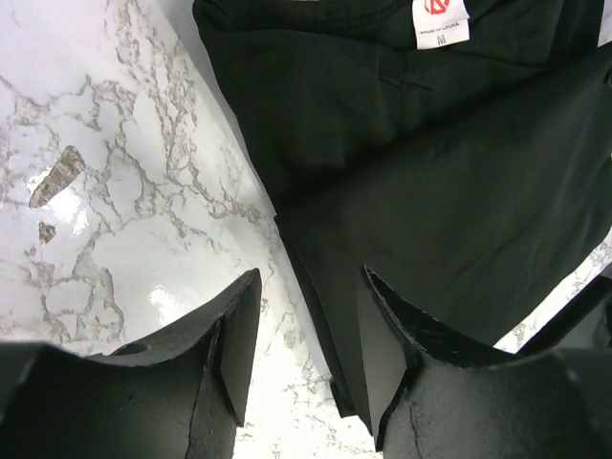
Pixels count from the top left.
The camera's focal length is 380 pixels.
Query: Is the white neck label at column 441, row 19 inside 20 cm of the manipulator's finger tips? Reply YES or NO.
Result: YES
